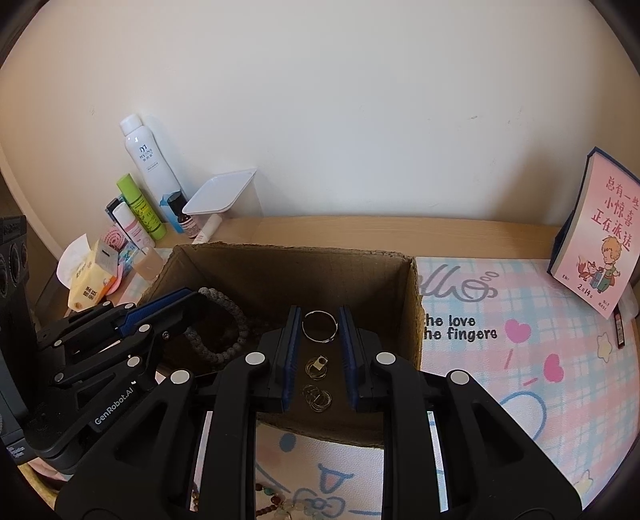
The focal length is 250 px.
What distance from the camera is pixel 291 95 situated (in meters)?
0.232

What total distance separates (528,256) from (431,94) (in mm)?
215

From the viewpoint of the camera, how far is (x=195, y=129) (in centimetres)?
28.2

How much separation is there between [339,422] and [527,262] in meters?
0.260

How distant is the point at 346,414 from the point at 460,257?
0.649ft

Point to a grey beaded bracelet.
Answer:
[224,320]

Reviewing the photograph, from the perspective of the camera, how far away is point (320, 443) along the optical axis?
0.150 m

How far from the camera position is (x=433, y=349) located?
183 millimetres

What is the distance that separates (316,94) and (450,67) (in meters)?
0.149

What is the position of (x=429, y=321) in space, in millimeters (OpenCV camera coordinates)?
(101, 62, 202)

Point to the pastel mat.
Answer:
[519, 360]

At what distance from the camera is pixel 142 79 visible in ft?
0.725

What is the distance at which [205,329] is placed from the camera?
0.655ft

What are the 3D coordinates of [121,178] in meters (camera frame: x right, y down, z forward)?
(-0.352, -0.134, 0.319)

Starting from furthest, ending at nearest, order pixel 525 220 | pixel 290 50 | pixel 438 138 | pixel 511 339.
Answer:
1. pixel 525 220
2. pixel 438 138
3. pixel 290 50
4. pixel 511 339

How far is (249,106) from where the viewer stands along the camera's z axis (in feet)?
0.811

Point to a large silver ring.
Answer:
(319, 327)

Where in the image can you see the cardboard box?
(404, 304)

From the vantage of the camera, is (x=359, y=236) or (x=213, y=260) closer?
(x=213, y=260)

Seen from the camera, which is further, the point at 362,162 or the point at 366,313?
the point at 362,162

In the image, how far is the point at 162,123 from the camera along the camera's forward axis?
10.96 inches

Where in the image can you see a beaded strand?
[276,506]
